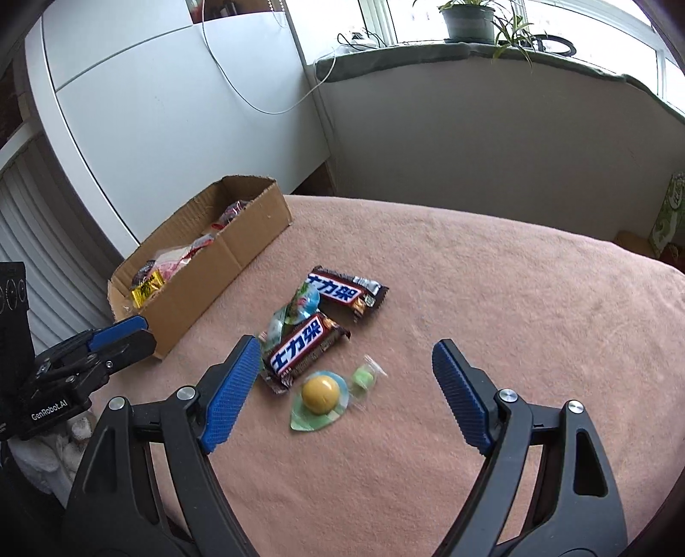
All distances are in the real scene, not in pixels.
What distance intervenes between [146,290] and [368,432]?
0.27m

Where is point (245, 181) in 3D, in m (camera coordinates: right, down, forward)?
(-0.148, -0.135, 0.361)

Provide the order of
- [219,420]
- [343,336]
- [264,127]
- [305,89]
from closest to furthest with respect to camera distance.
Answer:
[219,420], [343,336], [264,127], [305,89]

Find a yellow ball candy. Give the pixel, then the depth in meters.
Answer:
(320, 394), 0.166 meters

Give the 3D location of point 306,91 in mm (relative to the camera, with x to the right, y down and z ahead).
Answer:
(-111, -528, 640)

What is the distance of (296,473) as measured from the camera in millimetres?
141

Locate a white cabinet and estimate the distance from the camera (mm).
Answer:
[171, 107], 342 mm

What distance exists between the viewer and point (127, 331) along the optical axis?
0.16 metres

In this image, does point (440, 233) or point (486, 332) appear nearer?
point (486, 332)

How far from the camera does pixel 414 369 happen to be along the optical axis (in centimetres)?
18.0

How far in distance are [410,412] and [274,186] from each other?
0.28 meters

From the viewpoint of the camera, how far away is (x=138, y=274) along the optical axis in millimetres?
270

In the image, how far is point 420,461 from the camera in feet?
0.43

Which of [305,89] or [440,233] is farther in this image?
[305,89]

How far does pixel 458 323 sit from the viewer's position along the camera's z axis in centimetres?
19.5

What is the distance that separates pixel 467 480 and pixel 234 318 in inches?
9.96

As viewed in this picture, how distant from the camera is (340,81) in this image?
1.952ft

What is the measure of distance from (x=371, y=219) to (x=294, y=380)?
7.88 inches

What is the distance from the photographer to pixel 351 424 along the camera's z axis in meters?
0.16
